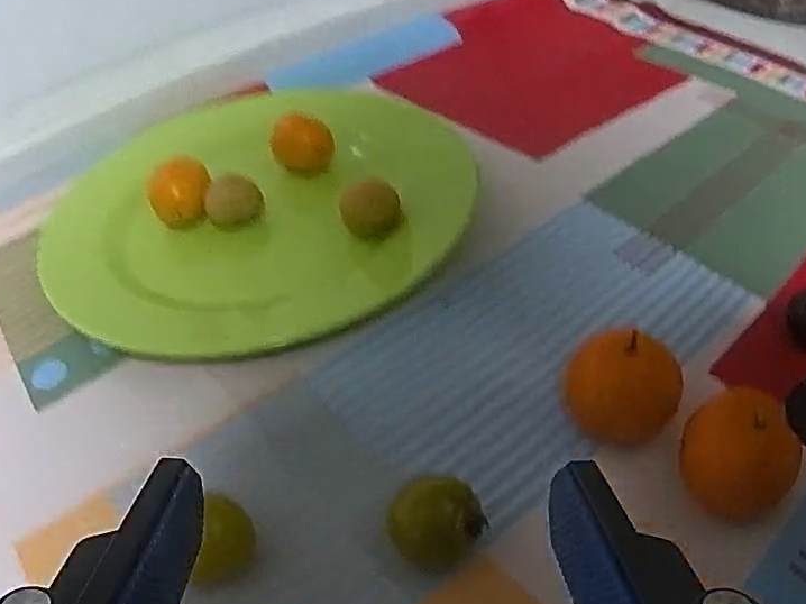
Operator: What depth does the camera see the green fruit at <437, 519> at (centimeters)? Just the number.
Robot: 18.6
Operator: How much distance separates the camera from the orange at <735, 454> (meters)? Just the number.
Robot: 0.179
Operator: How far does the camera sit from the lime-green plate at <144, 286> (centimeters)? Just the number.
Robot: 30.3
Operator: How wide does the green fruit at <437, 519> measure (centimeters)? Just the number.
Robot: 2.7
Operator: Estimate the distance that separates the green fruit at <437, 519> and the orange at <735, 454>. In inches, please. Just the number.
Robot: 3.5
